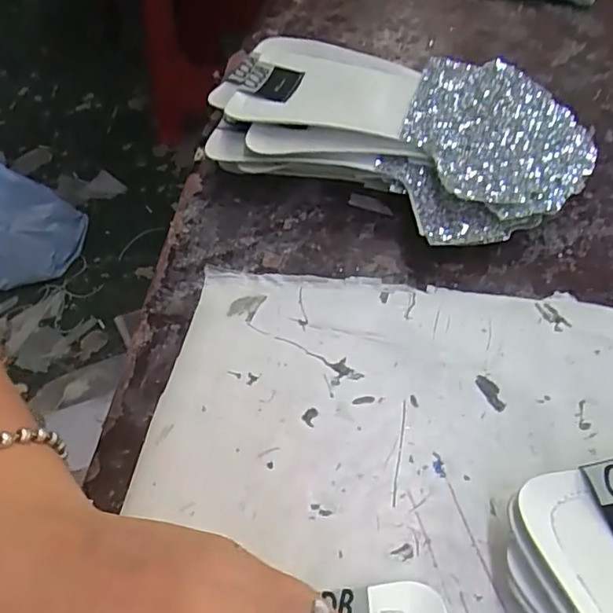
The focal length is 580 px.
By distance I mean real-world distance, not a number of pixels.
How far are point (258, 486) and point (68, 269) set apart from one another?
3.877 ft

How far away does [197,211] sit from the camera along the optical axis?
13.54 inches

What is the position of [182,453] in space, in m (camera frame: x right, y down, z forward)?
(-0.049, 0.058, 0.230)

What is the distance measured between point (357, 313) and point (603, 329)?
0.107m

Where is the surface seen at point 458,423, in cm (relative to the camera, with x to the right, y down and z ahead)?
(6.0, 4.7, 23.2)

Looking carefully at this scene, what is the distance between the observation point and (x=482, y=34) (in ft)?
1.440

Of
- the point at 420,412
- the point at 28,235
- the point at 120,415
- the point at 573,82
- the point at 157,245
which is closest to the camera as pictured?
the point at 420,412

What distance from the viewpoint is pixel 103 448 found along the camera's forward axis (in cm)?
25.8

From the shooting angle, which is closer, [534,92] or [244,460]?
[244,460]

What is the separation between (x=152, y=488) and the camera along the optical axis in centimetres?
22.1

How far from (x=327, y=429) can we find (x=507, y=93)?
23.1 cm

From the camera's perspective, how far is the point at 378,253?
320 millimetres

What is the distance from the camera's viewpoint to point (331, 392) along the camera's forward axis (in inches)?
9.56

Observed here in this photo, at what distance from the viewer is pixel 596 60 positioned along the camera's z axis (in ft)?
1.382

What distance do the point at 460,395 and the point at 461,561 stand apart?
0.210ft

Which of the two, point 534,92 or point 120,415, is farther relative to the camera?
point 534,92

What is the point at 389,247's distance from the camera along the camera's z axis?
1.053ft

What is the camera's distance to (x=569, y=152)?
12.79 inches

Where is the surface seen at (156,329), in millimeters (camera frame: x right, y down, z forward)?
(-76, 12, 296)

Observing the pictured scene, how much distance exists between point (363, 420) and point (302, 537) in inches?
2.01

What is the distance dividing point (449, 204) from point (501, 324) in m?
0.075

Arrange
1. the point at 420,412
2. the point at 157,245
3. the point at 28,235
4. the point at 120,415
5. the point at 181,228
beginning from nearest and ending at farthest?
the point at 420,412
the point at 120,415
the point at 181,228
the point at 28,235
the point at 157,245

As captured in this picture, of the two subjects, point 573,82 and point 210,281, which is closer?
point 210,281
